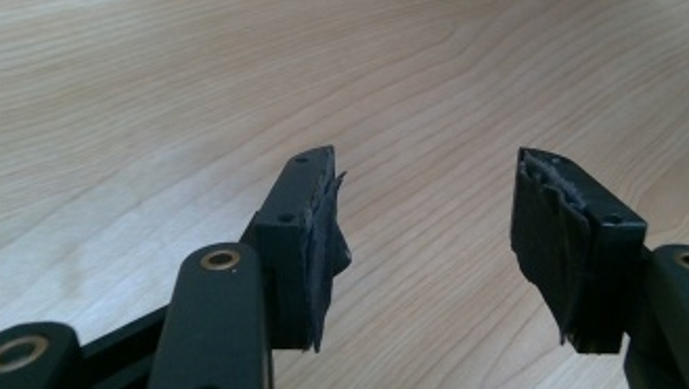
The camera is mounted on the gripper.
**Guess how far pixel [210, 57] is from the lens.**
Looks like 0.181 meters.

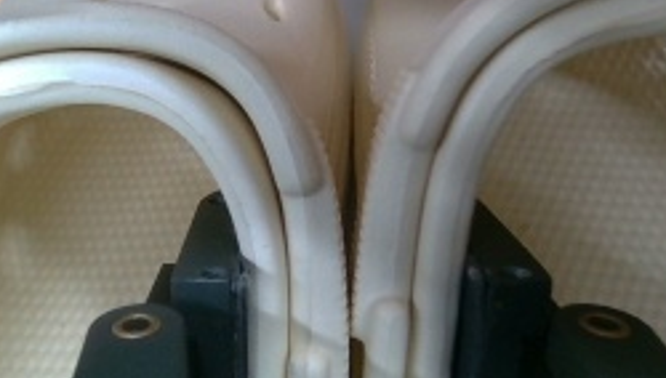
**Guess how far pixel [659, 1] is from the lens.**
Looks like 0.072 meters.

